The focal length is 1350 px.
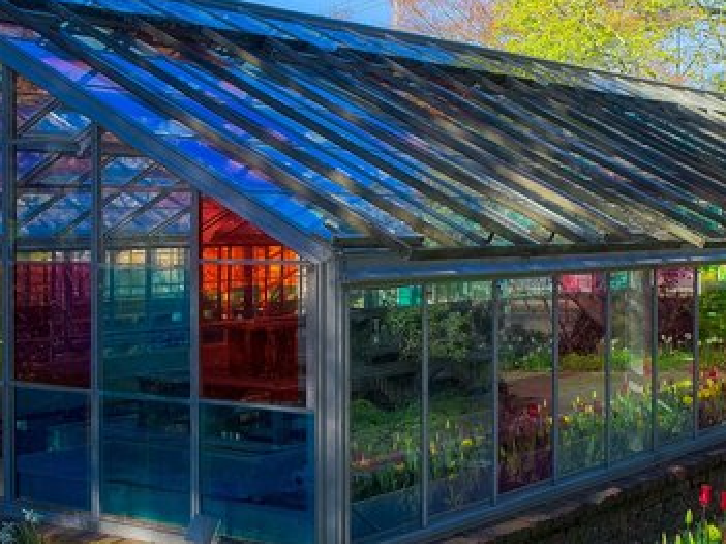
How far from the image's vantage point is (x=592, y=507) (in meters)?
8.45

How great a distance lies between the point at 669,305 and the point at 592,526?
2.09 m

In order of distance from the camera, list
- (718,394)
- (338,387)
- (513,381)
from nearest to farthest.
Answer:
(338,387) → (513,381) → (718,394)

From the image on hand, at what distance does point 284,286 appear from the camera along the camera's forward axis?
6937mm

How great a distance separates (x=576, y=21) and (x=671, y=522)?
19.9m

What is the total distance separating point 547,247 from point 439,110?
9.50ft

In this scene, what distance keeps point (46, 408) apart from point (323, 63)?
4023 millimetres

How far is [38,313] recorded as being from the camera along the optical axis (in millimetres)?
7828

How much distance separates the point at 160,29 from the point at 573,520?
426 centimetres

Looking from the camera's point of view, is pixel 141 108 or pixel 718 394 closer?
pixel 141 108

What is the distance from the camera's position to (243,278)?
279 inches

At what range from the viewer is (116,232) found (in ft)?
24.8

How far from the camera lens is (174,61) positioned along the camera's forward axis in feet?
28.8

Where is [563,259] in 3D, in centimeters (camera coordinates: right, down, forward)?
(125, -7, 848)

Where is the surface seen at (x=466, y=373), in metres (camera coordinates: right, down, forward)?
(0.58, 0.57, 7.62)

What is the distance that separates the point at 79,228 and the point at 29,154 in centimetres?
62

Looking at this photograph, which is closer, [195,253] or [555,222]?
[195,253]

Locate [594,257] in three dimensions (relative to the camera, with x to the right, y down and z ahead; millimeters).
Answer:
(1489, -89, 8753)

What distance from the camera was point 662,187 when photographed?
1106cm

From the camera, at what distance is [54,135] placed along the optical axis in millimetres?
7753

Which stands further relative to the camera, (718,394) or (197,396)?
(718,394)

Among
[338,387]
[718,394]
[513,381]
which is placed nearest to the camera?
[338,387]

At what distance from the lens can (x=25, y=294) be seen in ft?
25.9
